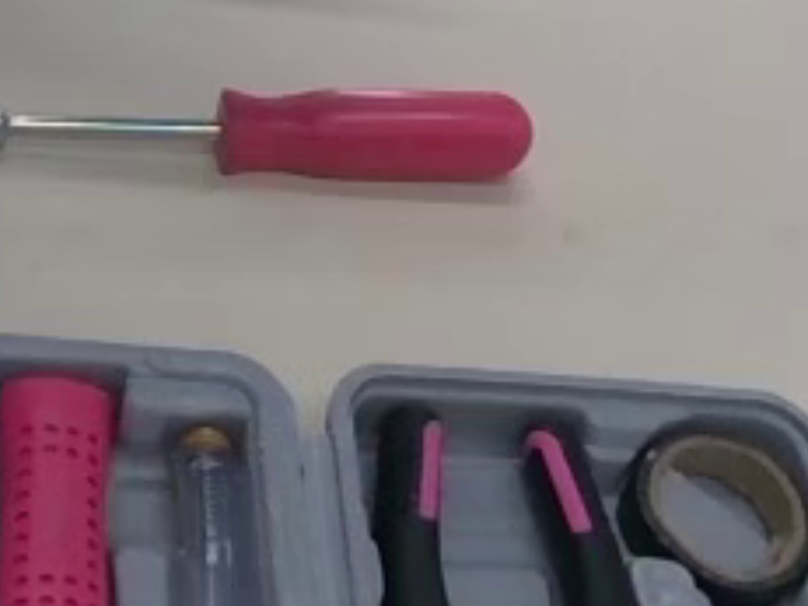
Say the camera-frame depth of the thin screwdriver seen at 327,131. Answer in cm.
35.5 cm.
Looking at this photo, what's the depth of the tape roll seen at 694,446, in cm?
30.8 cm.
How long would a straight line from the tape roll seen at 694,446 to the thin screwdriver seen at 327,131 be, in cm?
12.2 cm.
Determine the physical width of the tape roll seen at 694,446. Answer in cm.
4.3 cm.
